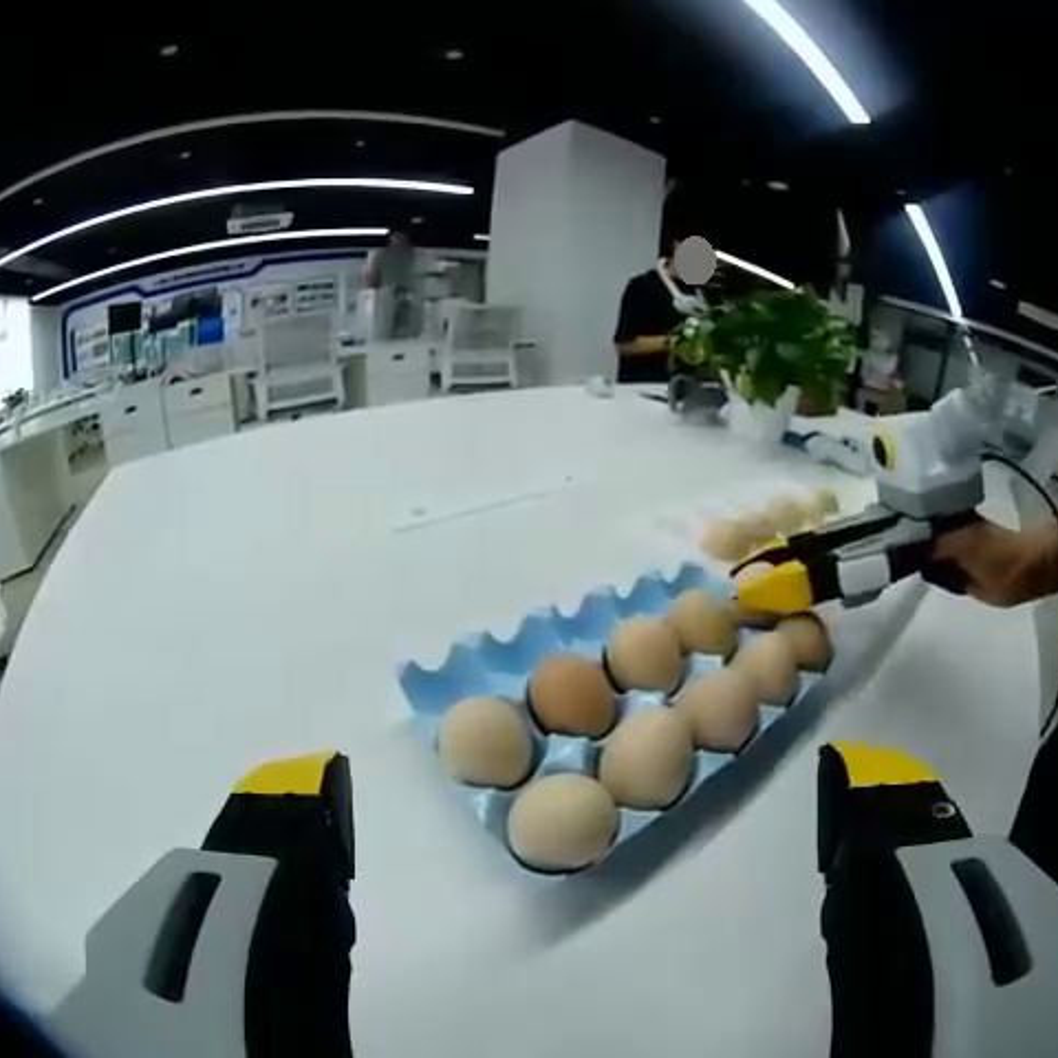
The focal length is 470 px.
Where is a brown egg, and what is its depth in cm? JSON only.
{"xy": [569, 688], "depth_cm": 21.1}
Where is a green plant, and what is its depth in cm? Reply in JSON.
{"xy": [774, 340], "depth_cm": 75.5}
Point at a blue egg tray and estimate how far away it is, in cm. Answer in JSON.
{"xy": [486, 662], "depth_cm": 25.6}
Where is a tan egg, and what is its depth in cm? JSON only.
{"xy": [565, 816], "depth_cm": 15.0}
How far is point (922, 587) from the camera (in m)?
0.412
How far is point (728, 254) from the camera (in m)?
3.921
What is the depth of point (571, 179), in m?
2.638
